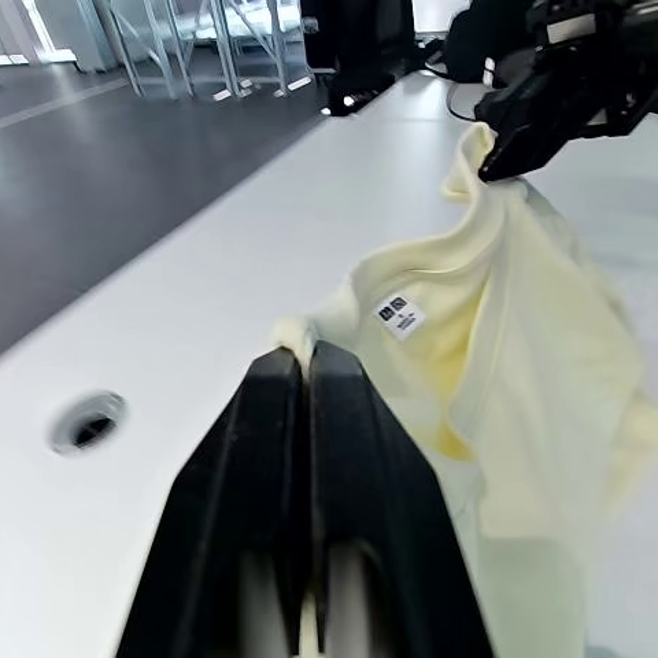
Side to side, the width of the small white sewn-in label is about 0.6 in.
